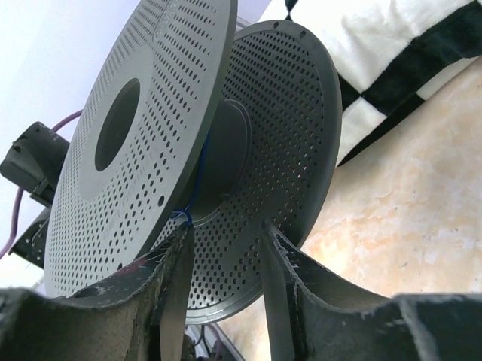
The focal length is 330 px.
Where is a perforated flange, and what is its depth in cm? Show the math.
Position in the image: (282, 83)
Endpoints: (240, 309), (301, 26)
Size in the image = sqrt((301 - 240)^2 + (309 - 26)^2) = 289 px
Physical size ≈ 15.7 cm
Depth = focal length * physical size / size in the image = 330 * 15.7 / 289 = 17.9 cm
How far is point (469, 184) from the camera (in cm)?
31.9
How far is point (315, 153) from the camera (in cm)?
15.1
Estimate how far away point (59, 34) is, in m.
0.731
